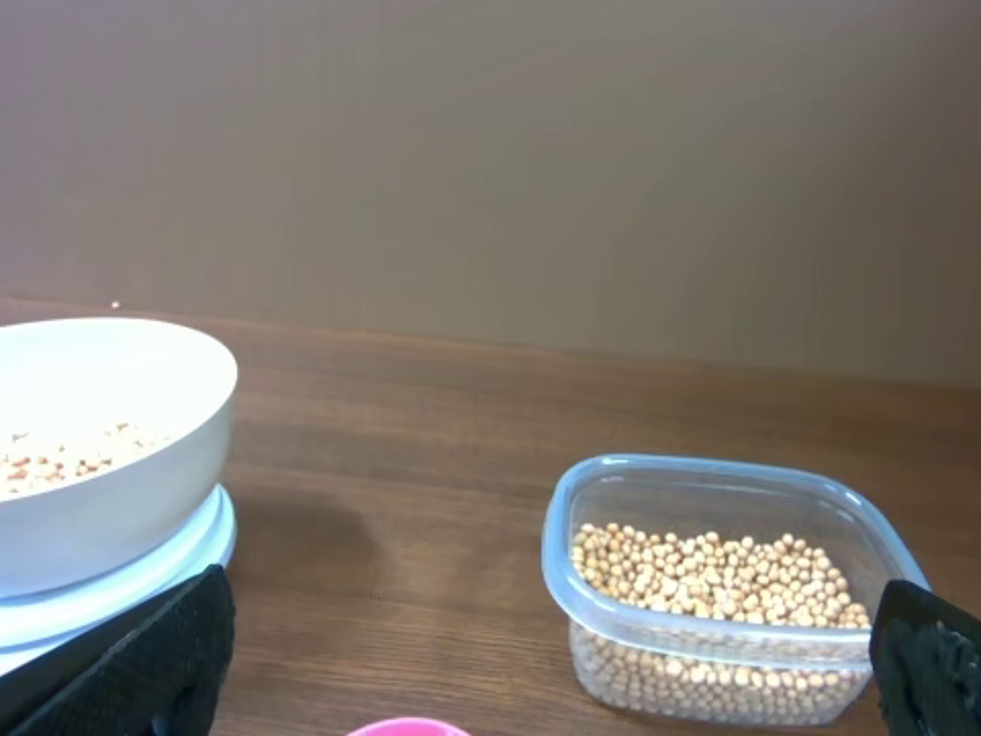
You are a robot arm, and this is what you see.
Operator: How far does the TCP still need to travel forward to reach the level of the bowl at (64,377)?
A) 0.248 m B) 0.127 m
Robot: A
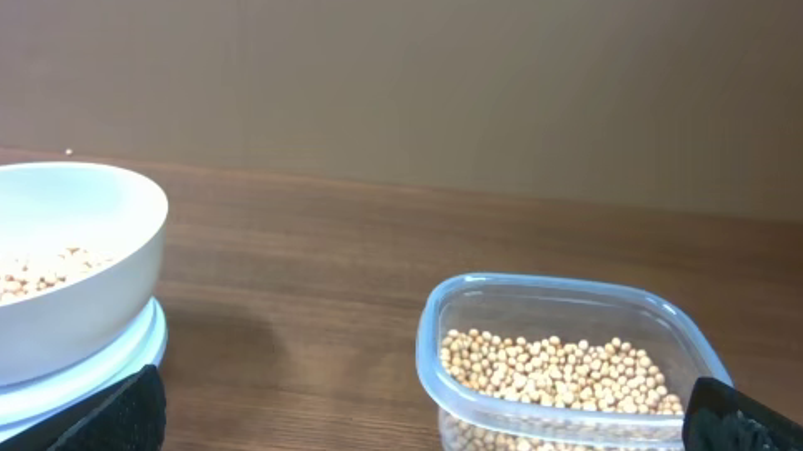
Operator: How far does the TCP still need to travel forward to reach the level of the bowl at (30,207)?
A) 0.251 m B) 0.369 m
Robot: A
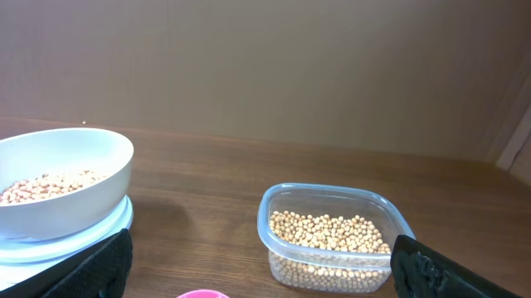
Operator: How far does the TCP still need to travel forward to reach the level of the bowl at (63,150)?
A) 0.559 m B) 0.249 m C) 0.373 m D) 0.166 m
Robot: B
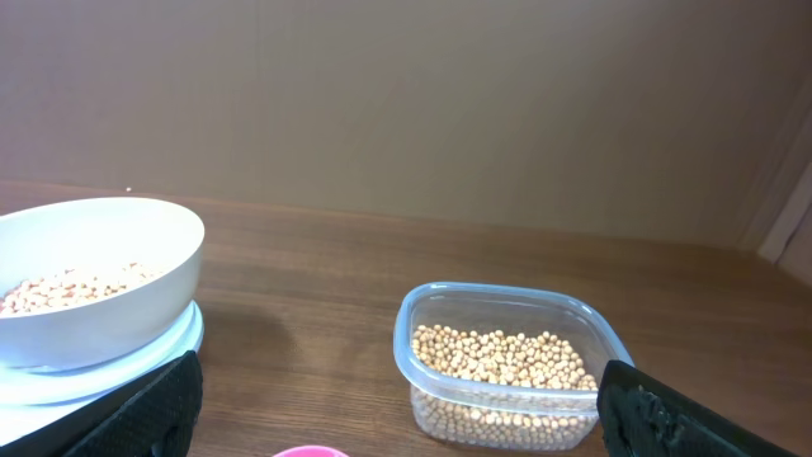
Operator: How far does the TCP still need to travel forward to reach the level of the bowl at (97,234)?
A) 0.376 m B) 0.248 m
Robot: B
